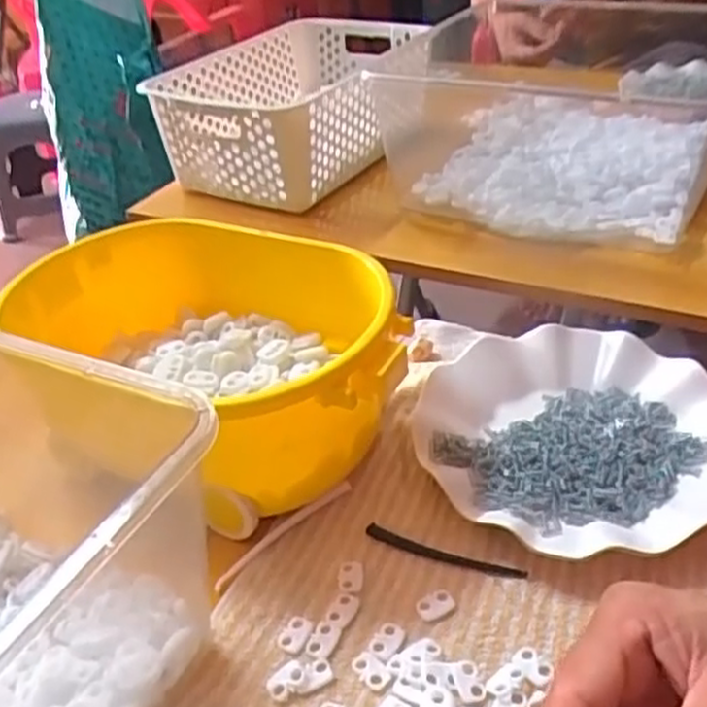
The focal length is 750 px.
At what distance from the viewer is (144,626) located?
33.5 centimetres

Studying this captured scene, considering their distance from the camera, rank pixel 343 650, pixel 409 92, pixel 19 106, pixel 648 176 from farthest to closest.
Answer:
1. pixel 19 106
2. pixel 409 92
3. pixel 648 176
4. pixel 343 650

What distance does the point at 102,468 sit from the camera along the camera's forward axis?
448mm

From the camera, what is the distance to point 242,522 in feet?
1.326

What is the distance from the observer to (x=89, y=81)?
1295 mm

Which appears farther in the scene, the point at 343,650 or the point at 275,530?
the point at 275,530

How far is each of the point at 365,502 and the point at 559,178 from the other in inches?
17.15

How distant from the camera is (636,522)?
386 millimetres

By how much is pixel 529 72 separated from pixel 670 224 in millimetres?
541

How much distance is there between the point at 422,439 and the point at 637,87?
2.407 ft

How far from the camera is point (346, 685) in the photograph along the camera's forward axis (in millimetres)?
341

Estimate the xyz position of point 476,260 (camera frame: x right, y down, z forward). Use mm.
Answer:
(108, -82, 661)

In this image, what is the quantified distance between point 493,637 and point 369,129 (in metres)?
0.586

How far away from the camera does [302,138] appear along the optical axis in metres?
0.698

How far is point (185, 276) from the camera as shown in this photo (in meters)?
0.511

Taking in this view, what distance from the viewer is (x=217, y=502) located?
1.316 ft

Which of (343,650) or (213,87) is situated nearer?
(343,650)

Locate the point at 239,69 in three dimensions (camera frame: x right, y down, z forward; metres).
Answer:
(-0.131, -0.327, 0.867)

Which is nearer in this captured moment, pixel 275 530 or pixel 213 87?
pixel 275 530

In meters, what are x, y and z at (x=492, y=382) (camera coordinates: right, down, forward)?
(0.091, 0.019, 0.493)

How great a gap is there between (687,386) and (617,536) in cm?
12.9

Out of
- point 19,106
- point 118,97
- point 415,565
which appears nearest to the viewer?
point 415,565

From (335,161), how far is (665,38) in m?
0.807
